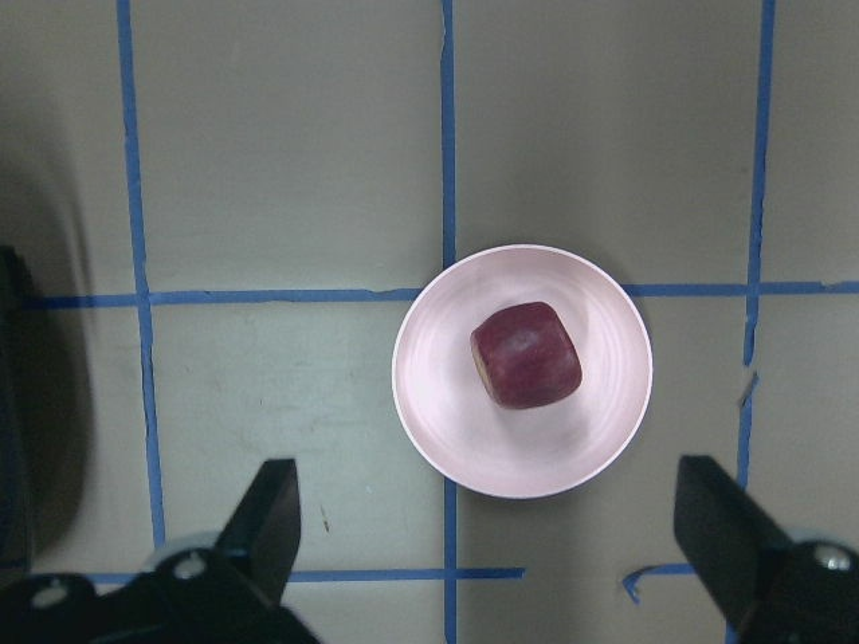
Estimate the distance between the fingertips and the apple located at (526, 358).
Options: 262 mm | 142 mm
Answer: 262 mm
Where along the depth axis is the plate located at (534, 452), counting from the camera?
Options: 502 mm | 262 mm
Answer: 502 mm
Give me the side offset to the plate located at (534, 452), measured from the fingertips.
Options: left 57 mm | right 57 mm
Answer: right 57 mm
